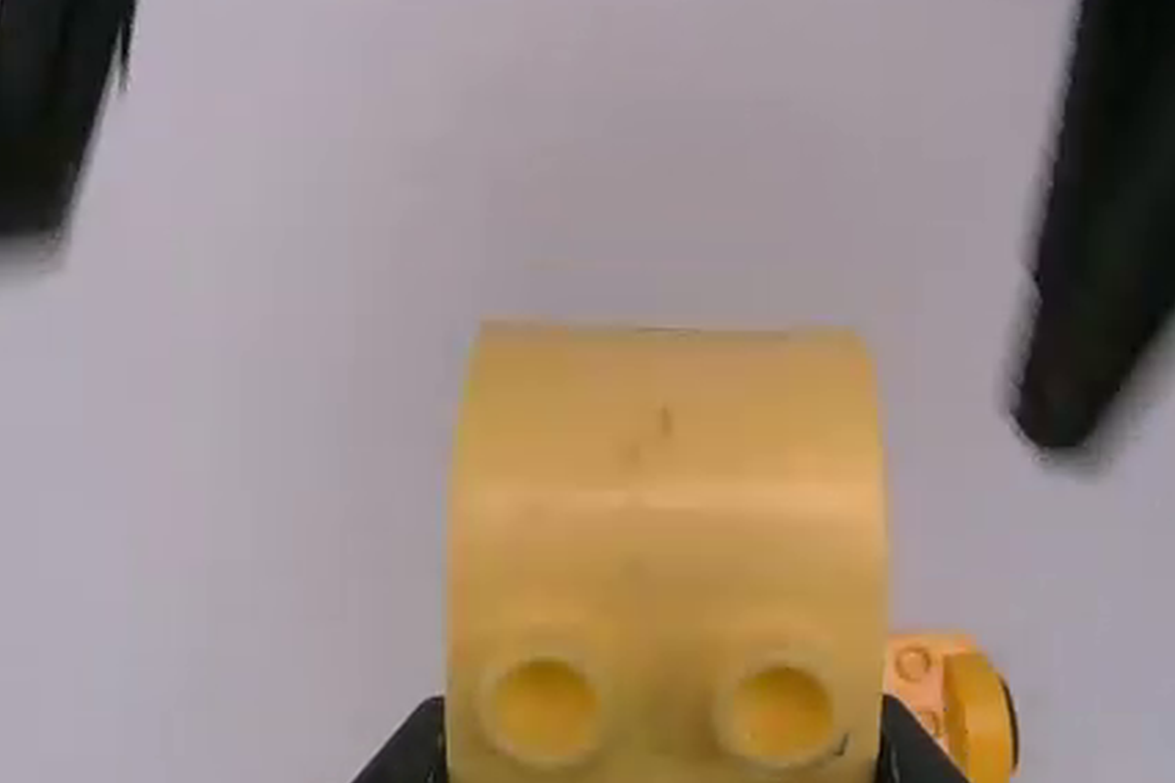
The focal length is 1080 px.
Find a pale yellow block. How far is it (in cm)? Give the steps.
Pixel: (671, 544)
Endpoints: (451, 648), (878, 656)
Size in pixels = sqrt((878 - 451)^2 + (656 - 648)^2) = 427 px
Real size ≈ 3.1 cm
Distance from the camera = focal length * real size / size in pixels = 1080 * 3.1 / 427 = 7.8 cm
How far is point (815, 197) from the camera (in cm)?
36.6
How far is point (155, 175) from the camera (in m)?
0.381
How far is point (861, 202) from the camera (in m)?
0.364
